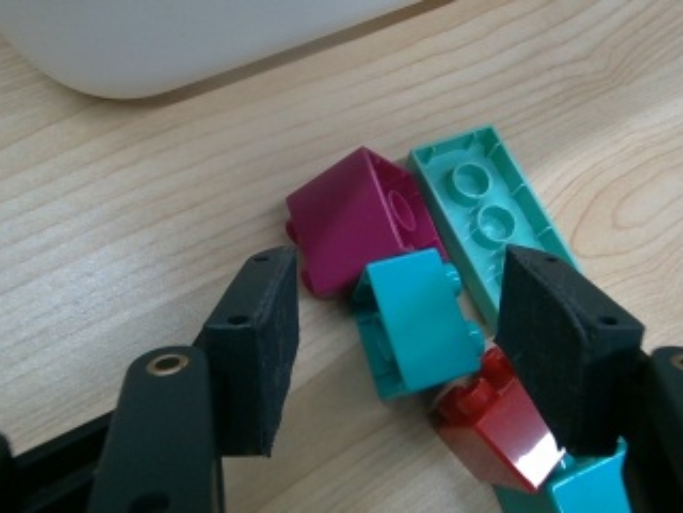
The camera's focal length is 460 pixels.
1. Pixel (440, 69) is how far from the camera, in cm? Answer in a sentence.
In camera coordinates, pixel (440, 69) has a depth of 17.6 cm.
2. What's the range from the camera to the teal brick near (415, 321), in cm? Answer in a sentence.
Along the camera's viewing axis, the teal brick near (415, 321) is 10.9 cm out.
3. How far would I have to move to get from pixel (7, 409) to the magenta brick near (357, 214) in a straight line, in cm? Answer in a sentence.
The 3D distance between pixel (7, 409) and the magenta brick near (357, 214) comes to 10.2 cm.
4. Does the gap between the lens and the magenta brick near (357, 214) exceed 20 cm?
No
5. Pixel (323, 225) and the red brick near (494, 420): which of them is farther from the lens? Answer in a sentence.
Of pixel (323, 225) and the red brick near (494, 420), the one sitting further away is pixel (323, 225).
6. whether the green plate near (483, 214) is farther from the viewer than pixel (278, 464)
Yes
